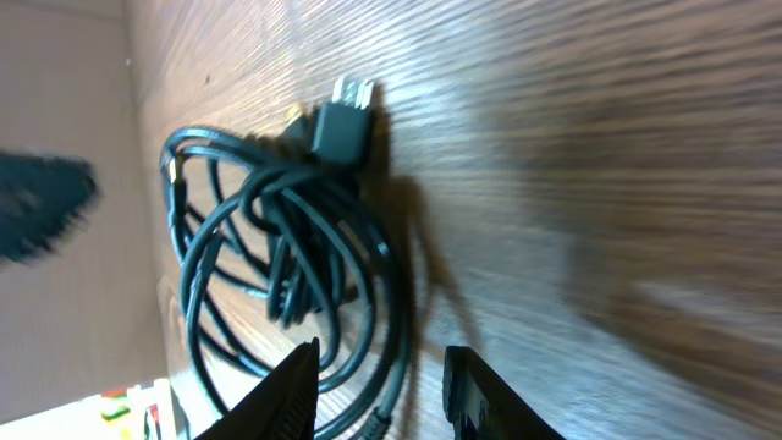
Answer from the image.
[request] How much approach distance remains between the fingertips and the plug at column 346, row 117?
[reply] approx. 8.2 cm
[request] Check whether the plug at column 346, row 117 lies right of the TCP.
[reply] no
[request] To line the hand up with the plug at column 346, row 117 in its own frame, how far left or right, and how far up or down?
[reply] left 1.6 cm; up 4.3 cm
